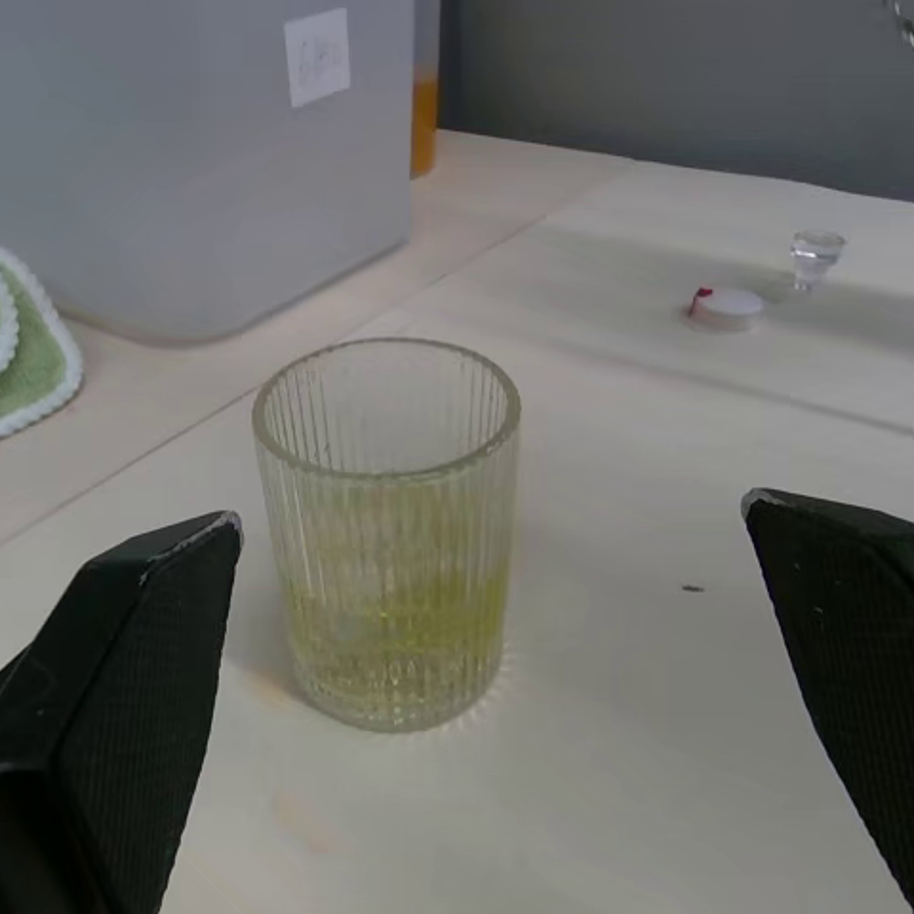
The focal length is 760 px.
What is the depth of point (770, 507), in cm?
9.4
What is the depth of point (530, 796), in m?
0.201
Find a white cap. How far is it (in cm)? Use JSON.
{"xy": [722, 309], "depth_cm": 42.6}
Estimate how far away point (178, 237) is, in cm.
38.1
